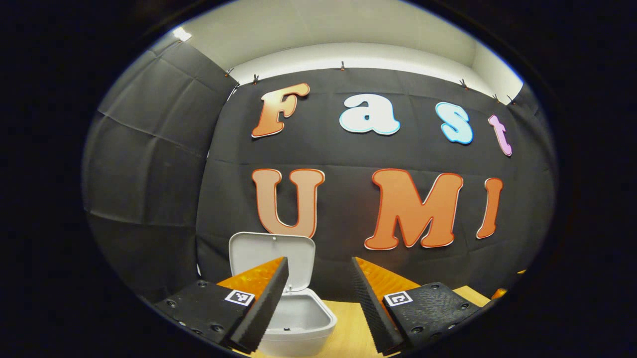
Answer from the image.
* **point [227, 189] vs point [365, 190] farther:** point [227, 189]
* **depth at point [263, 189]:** 69.6 centimeters
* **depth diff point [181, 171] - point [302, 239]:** 21.4 centimeters
